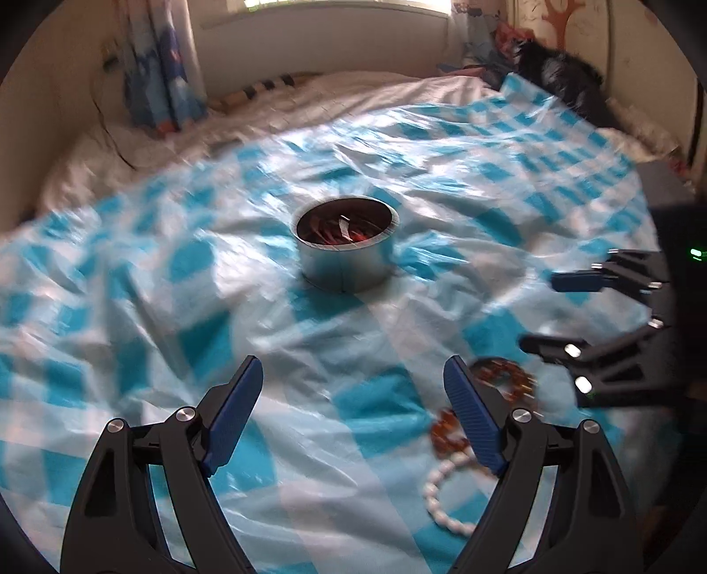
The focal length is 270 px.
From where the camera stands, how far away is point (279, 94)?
0.713 m

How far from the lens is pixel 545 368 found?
0.556ft

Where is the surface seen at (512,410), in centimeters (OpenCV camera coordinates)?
(5.3, 4.0, 7.1)

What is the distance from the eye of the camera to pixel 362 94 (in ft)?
2.373

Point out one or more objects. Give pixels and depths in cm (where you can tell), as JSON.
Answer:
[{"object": "amber beads", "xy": [504, 375], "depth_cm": 17.5}, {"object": "white beads", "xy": [442, 495], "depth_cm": 12.1}, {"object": "curtain", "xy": [159, 75]}]

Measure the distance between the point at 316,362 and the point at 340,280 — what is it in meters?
0.079

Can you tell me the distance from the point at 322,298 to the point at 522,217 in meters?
0.266

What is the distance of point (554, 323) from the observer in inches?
7.40

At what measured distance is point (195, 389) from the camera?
0.641 feet

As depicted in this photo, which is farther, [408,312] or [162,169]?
[162,169]

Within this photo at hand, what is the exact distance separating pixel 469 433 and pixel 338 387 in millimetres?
115

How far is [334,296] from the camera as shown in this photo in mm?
240

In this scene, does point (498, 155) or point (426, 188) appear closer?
point (426, 188)

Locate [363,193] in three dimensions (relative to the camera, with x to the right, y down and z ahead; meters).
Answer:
(0.017, -0.125, 0.348)

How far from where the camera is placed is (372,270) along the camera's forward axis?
0.238 metres

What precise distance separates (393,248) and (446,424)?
0.157 meters

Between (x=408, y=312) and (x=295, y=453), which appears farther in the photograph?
(x=408, y=312)

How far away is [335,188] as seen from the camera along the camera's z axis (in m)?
0.372
